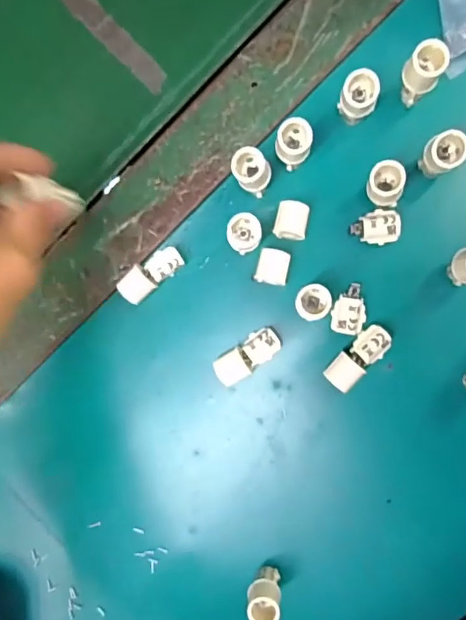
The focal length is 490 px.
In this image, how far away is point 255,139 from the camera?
1.056 feet

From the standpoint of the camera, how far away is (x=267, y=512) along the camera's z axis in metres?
0.314

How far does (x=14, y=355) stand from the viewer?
1.120 feet

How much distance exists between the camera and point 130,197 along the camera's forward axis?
33.1 cm

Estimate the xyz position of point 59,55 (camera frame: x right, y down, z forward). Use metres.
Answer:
(-0.115, -0.169, 0.350)

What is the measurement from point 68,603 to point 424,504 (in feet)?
0.831

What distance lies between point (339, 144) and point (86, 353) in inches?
8.43

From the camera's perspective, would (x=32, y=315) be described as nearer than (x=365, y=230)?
No

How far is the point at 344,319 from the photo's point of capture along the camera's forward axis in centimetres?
29.8

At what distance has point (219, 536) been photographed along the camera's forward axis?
0.318m

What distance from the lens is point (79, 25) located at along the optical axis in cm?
35.1

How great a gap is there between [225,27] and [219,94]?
4.6 cm

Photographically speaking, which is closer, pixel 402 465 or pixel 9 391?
pixel 402 465

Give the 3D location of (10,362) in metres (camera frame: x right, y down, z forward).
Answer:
(-0.153, 0.037, 0.341)

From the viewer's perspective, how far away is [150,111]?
0.343 meters

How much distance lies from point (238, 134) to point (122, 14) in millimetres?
117

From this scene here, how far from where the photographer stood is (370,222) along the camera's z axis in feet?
0.977

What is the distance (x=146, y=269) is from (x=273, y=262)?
0.263ft

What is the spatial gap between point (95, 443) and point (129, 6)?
0.965 feet

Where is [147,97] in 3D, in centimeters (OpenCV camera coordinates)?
(-5.6, -14.0, 34.4)
